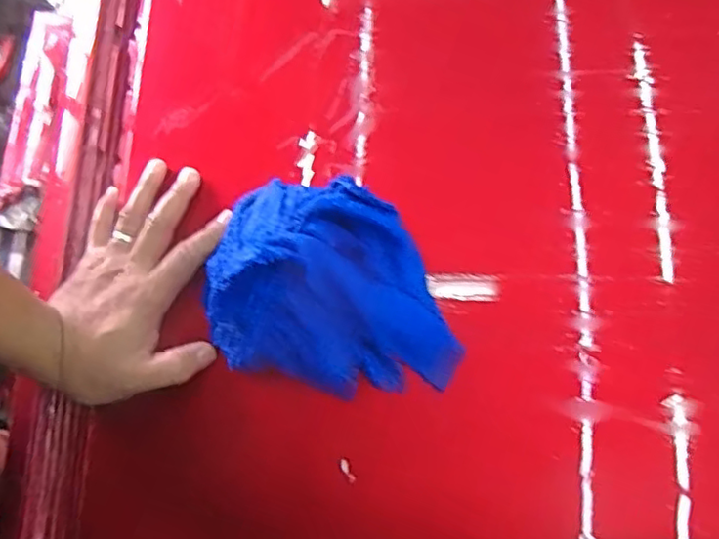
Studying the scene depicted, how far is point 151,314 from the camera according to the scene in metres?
0.446

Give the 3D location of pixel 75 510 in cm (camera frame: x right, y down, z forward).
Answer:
(-20.8, 17.6, 45.0)

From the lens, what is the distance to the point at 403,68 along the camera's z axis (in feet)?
4.312

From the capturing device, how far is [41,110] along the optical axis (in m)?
1.440

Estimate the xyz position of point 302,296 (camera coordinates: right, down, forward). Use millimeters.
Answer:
(-39, 18, 411)

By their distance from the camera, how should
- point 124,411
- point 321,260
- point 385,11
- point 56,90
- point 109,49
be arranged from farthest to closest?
point 56,90 > point 385,11 > point 109,49 > point 124,411 > point 321,260

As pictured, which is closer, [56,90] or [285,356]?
[285,356]

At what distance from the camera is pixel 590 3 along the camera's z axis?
1305 mm

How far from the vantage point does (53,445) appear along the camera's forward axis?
0.481m

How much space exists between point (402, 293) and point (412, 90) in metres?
1.021

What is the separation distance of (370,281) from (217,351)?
12.7 centimetres

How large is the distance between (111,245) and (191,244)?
69mm

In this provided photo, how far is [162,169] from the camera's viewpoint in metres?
0.497

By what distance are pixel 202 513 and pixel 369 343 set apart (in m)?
0.183

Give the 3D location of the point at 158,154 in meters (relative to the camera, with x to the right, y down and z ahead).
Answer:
(-0.166, -0.095, 0.506)

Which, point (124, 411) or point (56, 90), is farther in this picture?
point (56, 90)

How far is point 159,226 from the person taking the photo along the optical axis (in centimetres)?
47.0

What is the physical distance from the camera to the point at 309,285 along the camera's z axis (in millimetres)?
409

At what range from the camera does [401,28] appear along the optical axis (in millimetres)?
1270

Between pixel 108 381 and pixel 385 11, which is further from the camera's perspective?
pixel 385 11

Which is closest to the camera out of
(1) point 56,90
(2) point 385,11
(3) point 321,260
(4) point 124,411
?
(3) point 321,260

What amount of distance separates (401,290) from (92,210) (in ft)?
0.923

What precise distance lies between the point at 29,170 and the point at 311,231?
3.998 ft
